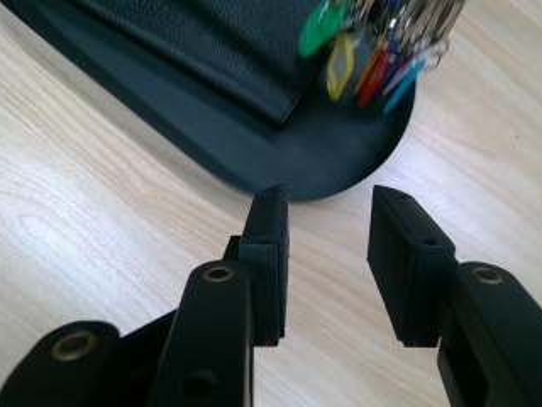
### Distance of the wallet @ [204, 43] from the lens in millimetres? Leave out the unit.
246

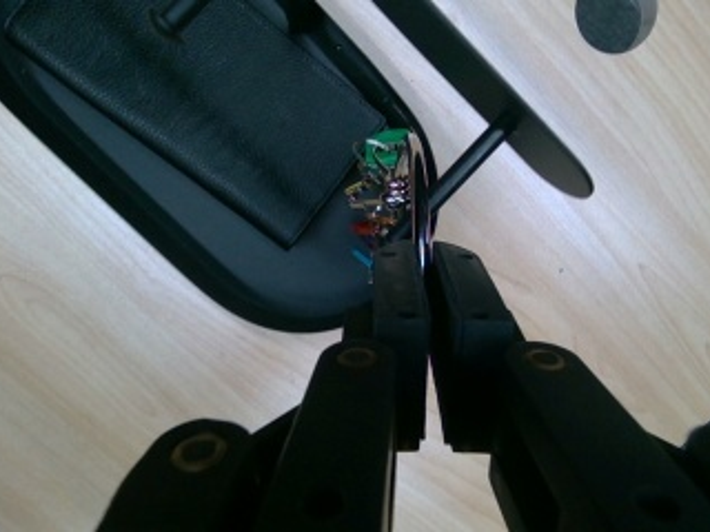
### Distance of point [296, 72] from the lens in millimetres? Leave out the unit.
281

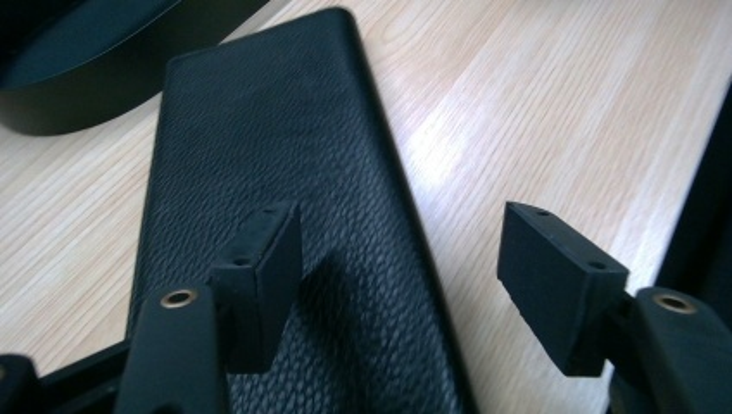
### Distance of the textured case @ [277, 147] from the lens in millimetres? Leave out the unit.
142

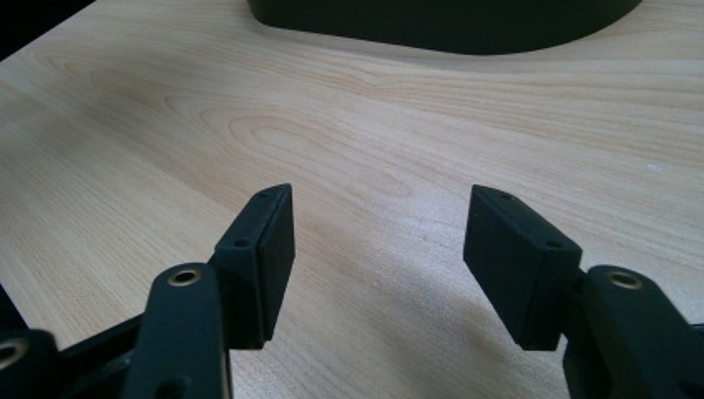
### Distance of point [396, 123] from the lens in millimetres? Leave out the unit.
178

